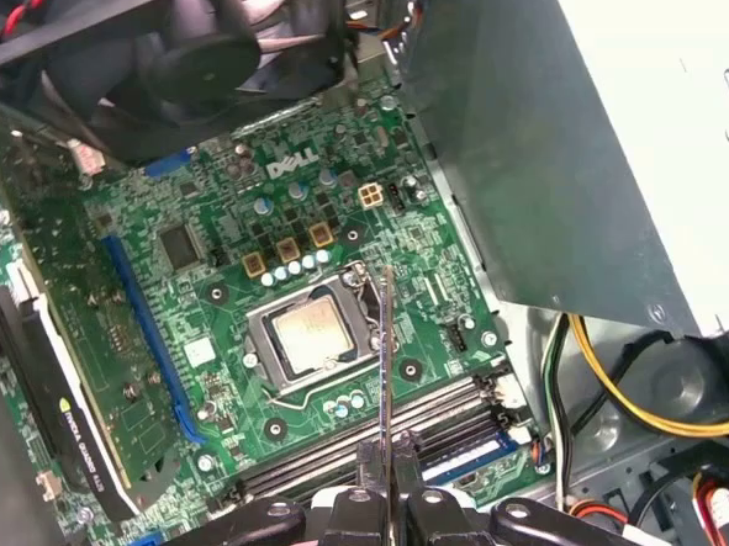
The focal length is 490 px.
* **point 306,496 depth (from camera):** 25 centimeters.
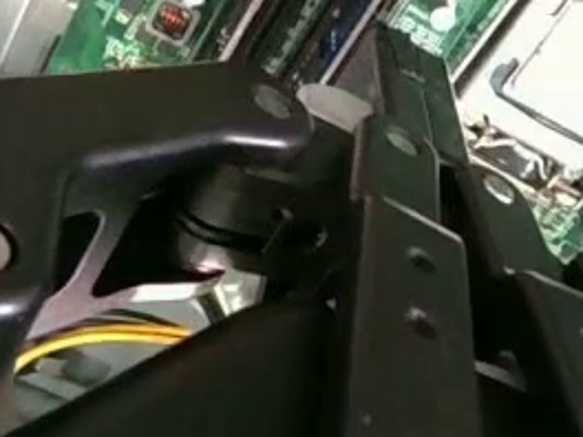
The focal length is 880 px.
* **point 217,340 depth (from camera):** 8 centimeters.
